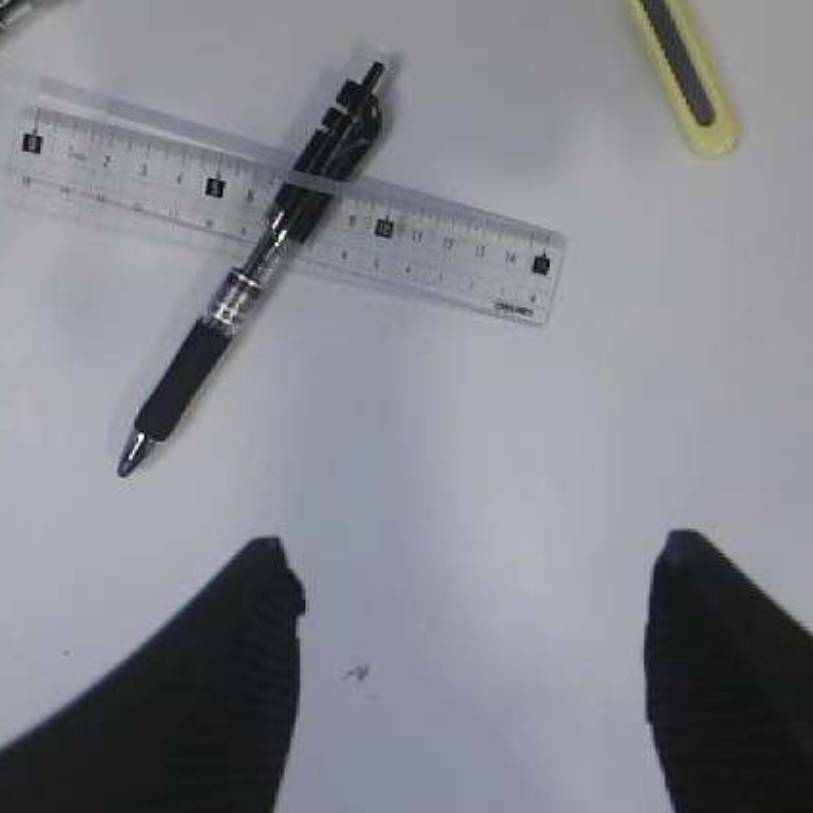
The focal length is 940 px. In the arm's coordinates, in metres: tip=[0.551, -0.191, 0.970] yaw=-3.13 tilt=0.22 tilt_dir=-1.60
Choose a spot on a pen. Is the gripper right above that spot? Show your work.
Pen: pixel (346, 135)
Where the gripper would land: (452, 326)
Gap right in the picture ≈ -0.030 m
Gap up in the picture ≈ 0.058 m
Picture right, in the arm's axes = (cos(yaw), sin(yaw)) = (cos(-3.13), sin(-3.13)) = (-1.000, -0.012)
Picture up, in the arm's axes = (-sin(yaw), cos(yaw)) = (0.012, -1.000)
Move = gap right × picture right + gap up × picture up = -0.030 × (-1.000, -0.012) + 0.058 × (0.012, -1.000) = (0.031, -0.058) m
Target = tip + move = (0.551, -0.191) + (0.031, -0.058) = (0.582, -0.249) m
Distance to move = √(0.031² + (-0.058)²) = 0.066 m
Lined up (within 0.02 m)? 0.066 ≥ 0.02, so no
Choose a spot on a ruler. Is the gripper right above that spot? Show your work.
Ruler: pixel (112, 164)
Where the gripper would land: (452, 326)
Gap right in the picture ≈ -0.096 m
Gap up in the picture ≈ 0.050 m
Picture right, in the arm's axes = (cos(yaw), sin(yaw)) = (cos(-3.13), sin(-3.13)) = (-1.000, -0.012)
Picture up, in the arm's axes = (-sin(yaw), cos(yaw)) = (0.012, -1.000)
Move = gap right × picture right + gap up × picture up = -0.096 × (-1.000, -0.012) + 0.050 × (0.012, -1.000) = (0.097, -0.049) m
Target = tip + move = (0.551, -0.191) + (0.097, -0.049) = (0.648, -0.240) m
Distance to move = √(0.097² + (-0.049)²) = 0.109 m
Lined up (within 0.02 m)? 0.109 ≥ 0.02, so no
